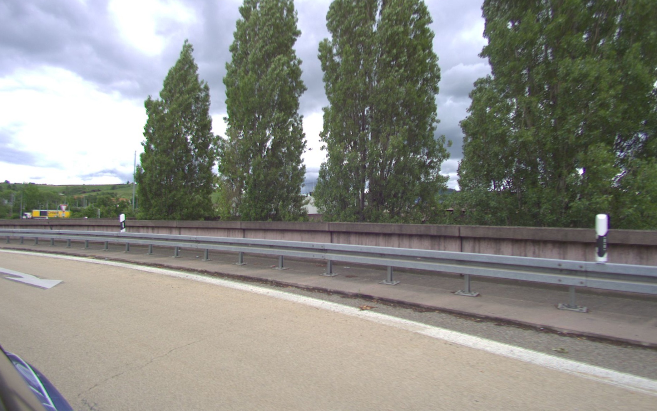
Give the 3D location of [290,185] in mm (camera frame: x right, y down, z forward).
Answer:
(-2461, -1270, 22625)

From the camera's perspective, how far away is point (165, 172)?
2557 cm

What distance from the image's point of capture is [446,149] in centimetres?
1912

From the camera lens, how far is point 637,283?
407 cm

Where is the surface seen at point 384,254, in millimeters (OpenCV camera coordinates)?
(937, 794, 6006)

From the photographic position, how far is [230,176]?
74.7 feet

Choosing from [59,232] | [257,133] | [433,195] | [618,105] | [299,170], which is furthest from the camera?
[299,170]

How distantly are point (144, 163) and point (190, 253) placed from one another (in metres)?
20.6

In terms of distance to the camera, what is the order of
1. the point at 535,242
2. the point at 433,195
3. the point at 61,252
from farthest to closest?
1. the point at 433,195
2. the point at 61,252
3. the point at 535,242

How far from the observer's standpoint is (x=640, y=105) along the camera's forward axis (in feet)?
33.4

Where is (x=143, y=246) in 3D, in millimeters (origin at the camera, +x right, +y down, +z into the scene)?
(-6652, 1448, 12663)

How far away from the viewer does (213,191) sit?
1110 inches

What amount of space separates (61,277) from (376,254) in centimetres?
705

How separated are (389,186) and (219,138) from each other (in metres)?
13.4

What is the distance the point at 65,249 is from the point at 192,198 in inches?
603

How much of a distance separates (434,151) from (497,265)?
15050mm

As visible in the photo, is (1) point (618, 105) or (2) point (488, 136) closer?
(1) point (618, 105)

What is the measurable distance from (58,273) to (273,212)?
1448cm

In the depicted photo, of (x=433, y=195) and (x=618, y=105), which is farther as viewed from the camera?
(x=433, y=195)

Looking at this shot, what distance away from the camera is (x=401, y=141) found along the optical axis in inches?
647

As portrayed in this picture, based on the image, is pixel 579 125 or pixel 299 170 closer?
pixel 579 125

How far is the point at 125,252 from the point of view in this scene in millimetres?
11506

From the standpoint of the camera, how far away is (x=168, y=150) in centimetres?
2670
